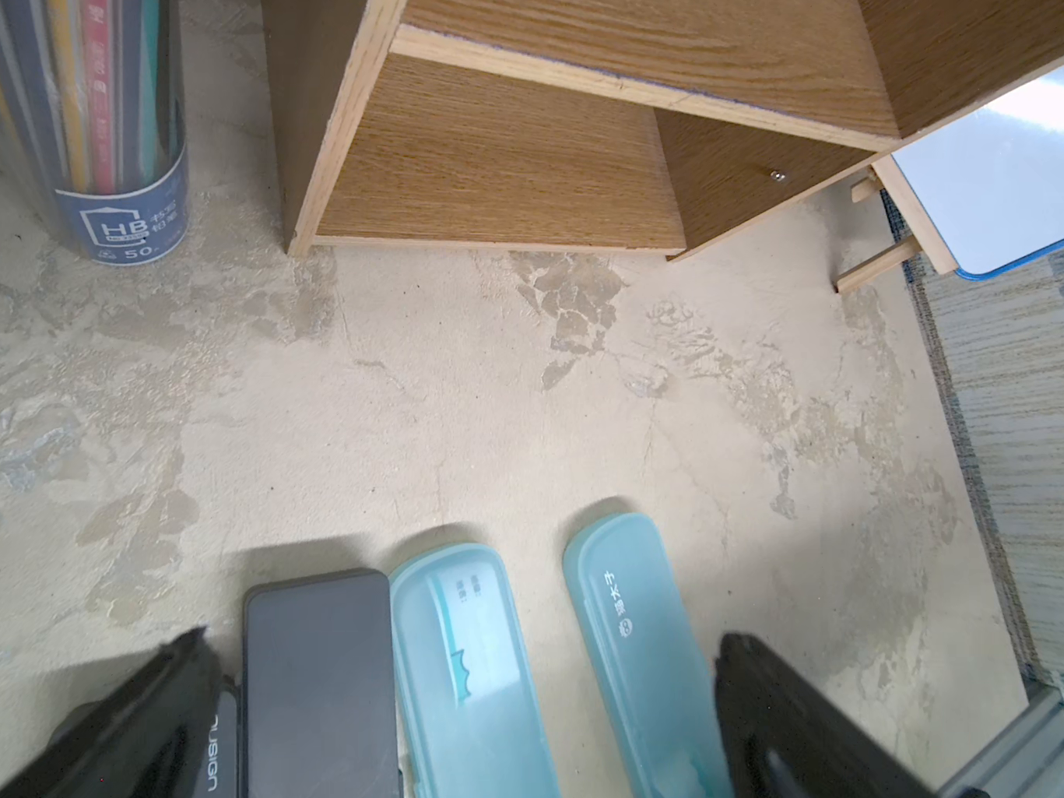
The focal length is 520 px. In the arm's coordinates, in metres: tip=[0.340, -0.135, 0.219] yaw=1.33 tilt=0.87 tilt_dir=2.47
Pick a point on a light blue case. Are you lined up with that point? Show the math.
Light blue case: at (472, 718)
Going straight down, the gripper lands at: (305, 585)
Error right in the image ≈ 0.092 m
Error up in the image ≈ -0.066 m
Image right, in the arm's axes = (cos(yaw), sin(yaw)) = (cos(1.33), sin(1.33)) = (0.238, 0.971)
Image up, in the arm's axes = (-sin(yaw), cos(yaw)) = (-0.971, 0.238)
Move = error right * image right + error up * image up = 0.092 * (0.238, 0.971) + (-0.066) * (-0.971, 0.238) = (0.086, 0.074) m
Goal = tip + move = (0.340, -0.135) + (0.086, 0.074) = (0.426, -0.061) m
Distance to move = sqrt(0.086^2 + 0.074^2) = 0.113 m
Lined up (within 0.02 m)? 0.113 >= 0.02, so no
